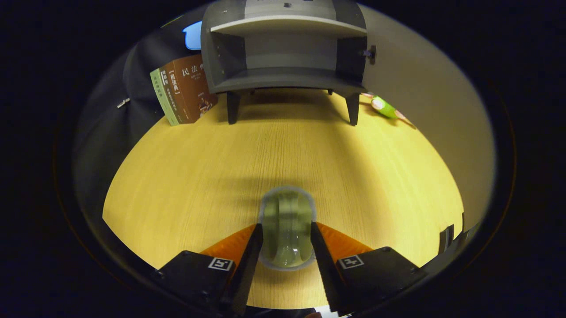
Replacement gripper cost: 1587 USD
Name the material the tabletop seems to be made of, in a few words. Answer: wood
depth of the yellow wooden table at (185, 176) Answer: 244 mm
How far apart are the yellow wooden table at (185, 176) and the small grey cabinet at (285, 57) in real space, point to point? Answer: 584 mm
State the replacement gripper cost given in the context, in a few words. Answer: 1587 USD
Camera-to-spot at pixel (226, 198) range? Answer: 213 mm
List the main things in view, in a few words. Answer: gripper, clear container, table, small cabinet, book
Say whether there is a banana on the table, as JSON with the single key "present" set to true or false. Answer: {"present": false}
